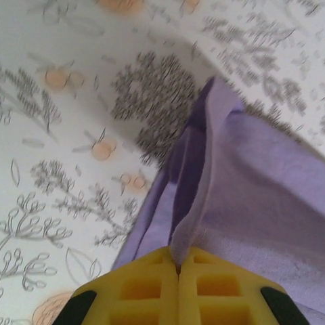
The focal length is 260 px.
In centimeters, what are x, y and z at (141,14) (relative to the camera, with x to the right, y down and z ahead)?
(-1.3, -9.4, 16.8)

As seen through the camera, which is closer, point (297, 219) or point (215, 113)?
point (215, 113)

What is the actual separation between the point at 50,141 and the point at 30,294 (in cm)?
8.6

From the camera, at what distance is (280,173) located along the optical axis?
0.654ft

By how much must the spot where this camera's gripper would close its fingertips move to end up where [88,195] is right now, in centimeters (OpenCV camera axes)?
(-4.9, -1.5, 6.4)

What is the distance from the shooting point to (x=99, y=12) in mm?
160

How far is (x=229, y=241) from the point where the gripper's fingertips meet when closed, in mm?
98

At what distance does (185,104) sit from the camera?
0.177 m

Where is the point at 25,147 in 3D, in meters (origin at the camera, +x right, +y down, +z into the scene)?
(-0.076, -0.008, 0.148)

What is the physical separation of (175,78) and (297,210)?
0.461 ft

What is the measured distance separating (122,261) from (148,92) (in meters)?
0.107

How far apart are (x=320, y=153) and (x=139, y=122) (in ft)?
0.506

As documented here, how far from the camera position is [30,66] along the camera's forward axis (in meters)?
0.149

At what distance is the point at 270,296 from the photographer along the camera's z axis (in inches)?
2.34

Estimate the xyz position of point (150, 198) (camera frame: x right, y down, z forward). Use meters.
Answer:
(-0.007, 0.023, 0.169)

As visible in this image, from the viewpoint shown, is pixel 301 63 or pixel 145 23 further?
pixel 301 63

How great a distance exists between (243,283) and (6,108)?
0.145 meters

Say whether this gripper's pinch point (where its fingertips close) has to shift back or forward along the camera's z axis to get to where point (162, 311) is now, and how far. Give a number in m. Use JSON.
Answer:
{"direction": "back", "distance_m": 0.037}

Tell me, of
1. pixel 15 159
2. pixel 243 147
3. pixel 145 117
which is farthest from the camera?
pixel 243 147

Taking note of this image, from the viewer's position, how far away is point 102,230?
0.160 metres

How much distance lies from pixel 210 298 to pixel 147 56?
149 mm

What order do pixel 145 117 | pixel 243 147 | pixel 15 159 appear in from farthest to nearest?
1. pixel 243 147
2. pixel 145 117
3. pixel 15 159

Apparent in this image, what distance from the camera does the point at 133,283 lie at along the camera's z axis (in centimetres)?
7.3

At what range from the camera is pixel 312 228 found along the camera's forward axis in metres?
0.209

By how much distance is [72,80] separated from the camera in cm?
15.5

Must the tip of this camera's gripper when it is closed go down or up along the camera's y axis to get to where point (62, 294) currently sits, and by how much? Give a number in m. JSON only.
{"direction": "down", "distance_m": 0.042}

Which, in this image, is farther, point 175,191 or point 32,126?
point 175,191
